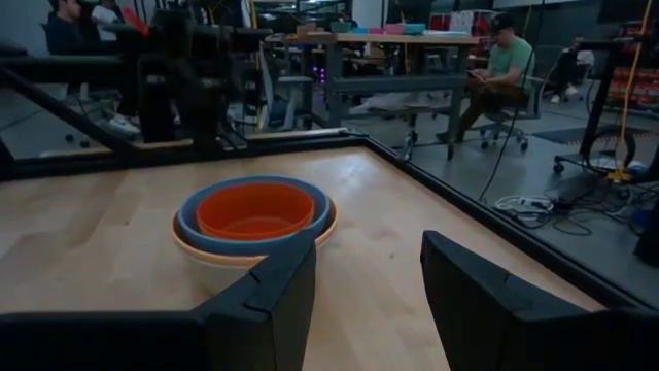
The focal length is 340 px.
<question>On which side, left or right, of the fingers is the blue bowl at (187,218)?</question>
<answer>Left.</answer>
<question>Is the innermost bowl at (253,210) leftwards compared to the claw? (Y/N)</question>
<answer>Y.</answer>
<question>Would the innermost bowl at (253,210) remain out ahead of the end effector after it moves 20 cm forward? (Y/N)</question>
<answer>Y.</answer>
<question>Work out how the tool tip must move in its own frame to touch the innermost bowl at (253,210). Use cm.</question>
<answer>10.4 cm to the left, 10.9 cm down and 26.4 cm forward.</answer>
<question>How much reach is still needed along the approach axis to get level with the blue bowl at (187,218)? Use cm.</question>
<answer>~19.6 cm.</answer>
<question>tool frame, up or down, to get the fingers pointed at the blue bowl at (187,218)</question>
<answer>Down.</answer>
